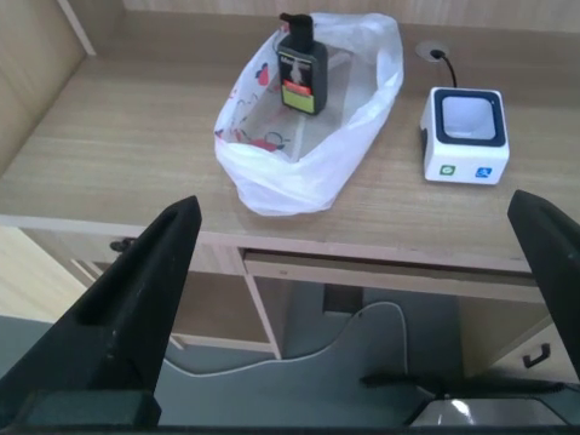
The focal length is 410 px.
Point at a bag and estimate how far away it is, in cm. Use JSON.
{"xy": [287, 138], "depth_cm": 57.5}
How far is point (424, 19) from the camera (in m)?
0.728
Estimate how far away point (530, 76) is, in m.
0.656
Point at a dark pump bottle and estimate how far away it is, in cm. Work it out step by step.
Location: (304, 59)
Edges: (279, 64), (327, 64)
Size in the image = 327 - 279 = 48 px
True size ~ 6.6 cm
Distance = focal length * true size / size in the image = 410 * 6.6 / 48 = 56.4 cm
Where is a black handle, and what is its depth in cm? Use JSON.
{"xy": [529, 362], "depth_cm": 82.2}
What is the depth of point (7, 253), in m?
0.725
